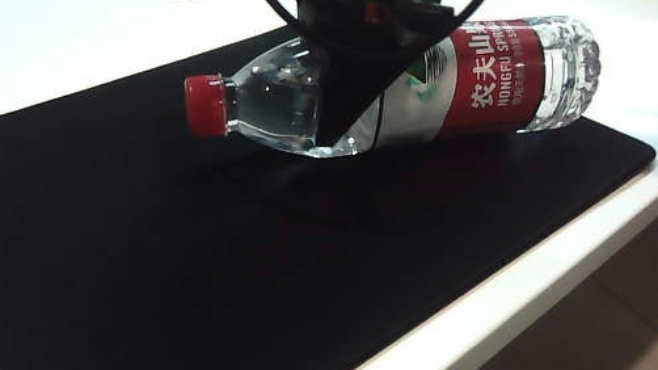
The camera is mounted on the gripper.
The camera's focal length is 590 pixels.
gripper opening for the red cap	0.8 inches
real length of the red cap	1.2 inches
